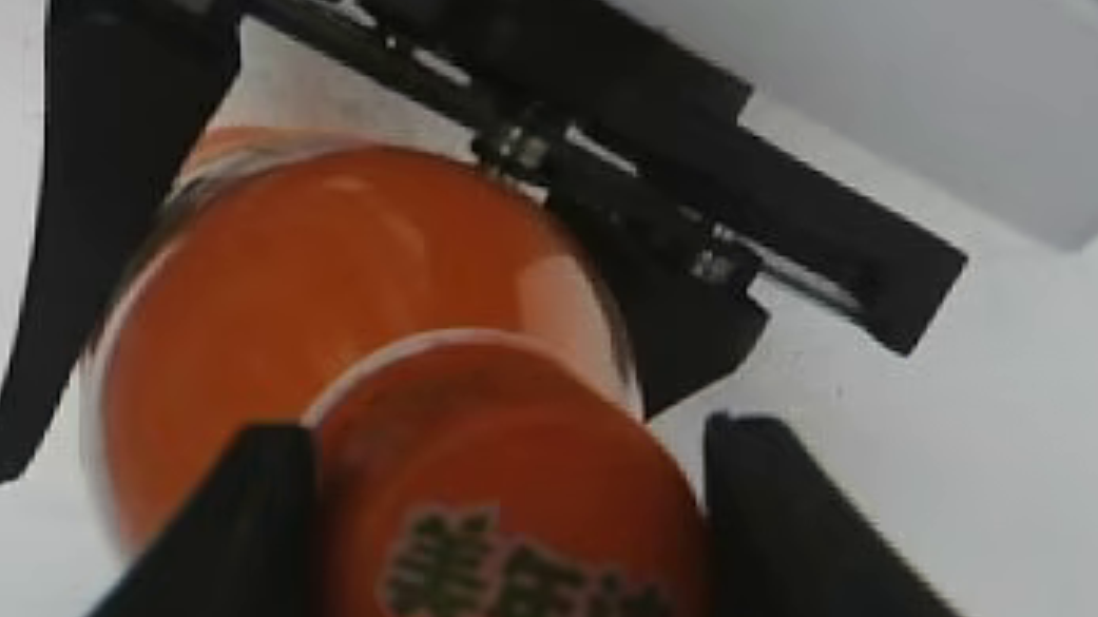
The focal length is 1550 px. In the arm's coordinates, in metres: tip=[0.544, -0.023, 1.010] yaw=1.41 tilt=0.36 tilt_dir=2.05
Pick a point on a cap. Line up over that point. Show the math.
Cap: at (520, 612)
Spot straight below the gripper: (517, 546)
Offset right in the picture ~ -0.003 m
Offset up in the picture ~ 0.001 m
Picture right, in the arm's axes = (cos(yaw), sin(yaw)) = (cos(1.41), sin(1.41)) = (0.160, 0.987)
Picture up, in the arm's axes = (-sin(yaw), cos(yaw)) = (-0.987, 0.160)
Move = offset right * picture right + offset up * picture up = -0.003 * (0.160, 0.987) + 0.001 * (-0.987, 0.160) = (-0.001, -0.003) m
Goal = tip + move = (0.544, -0.023) + (-0.001, -0.003) = (0.543, -0.026) m
Length of the move = sqrt((-0.001)**2 + (-0.003)**2) = 0.003 m
Lined up before the move (within 0.02 m)? 0.003 < 0.02, so yes
